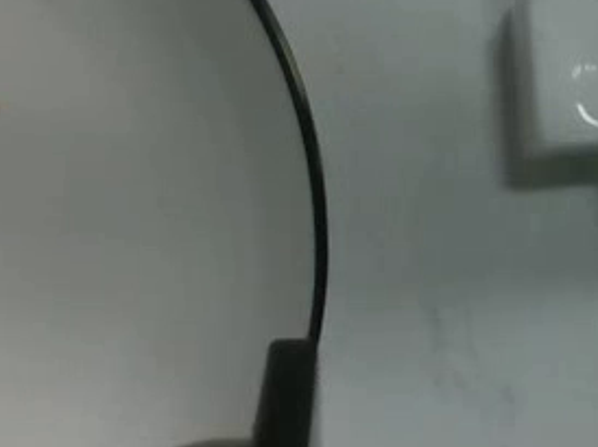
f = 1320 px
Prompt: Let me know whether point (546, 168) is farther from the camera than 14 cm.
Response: Yes

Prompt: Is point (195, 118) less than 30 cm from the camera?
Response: Yes

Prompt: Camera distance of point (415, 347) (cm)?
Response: The camera is 24.3 cm from point (415, 347).

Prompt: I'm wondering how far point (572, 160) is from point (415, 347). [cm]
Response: It's about 4.5 cm.

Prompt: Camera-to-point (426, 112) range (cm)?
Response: Point (426, 112) sits about 24.5 cm away.

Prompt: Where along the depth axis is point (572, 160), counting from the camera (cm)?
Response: The depth is 24.3 cm.

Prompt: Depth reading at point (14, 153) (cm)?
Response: Somewhere near 24.9 cm.

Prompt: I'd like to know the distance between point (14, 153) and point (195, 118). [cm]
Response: Close to 3.4 cm.

